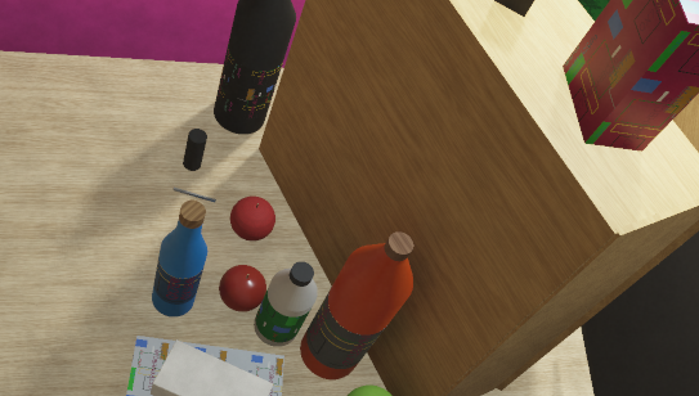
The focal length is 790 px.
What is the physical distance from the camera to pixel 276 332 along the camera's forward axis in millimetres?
1089

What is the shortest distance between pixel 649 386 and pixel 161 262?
651mm

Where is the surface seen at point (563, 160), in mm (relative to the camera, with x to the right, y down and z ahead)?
(195, -34, 729)

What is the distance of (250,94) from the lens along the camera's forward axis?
1.24 meters

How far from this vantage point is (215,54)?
1514 mm

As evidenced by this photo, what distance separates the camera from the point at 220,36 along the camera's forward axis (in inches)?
58.18

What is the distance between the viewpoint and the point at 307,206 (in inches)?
47.76

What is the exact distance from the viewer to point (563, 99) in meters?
0.78

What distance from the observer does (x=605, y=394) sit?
43.86 inches

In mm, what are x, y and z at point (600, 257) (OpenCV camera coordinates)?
(232, 56, 736)

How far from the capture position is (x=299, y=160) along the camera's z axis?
3.925 ft

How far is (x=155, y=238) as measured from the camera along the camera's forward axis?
3.832 feet

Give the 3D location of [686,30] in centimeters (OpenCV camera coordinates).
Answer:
(26.5, -13.2, 63.4)
